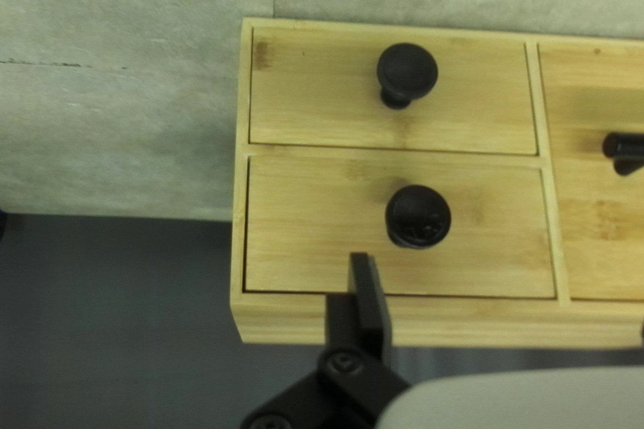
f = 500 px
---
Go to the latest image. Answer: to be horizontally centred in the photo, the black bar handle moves left.
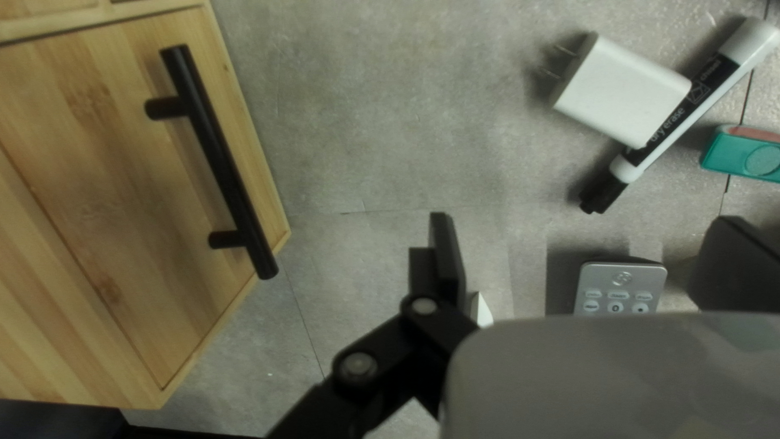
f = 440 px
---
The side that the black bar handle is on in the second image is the left.
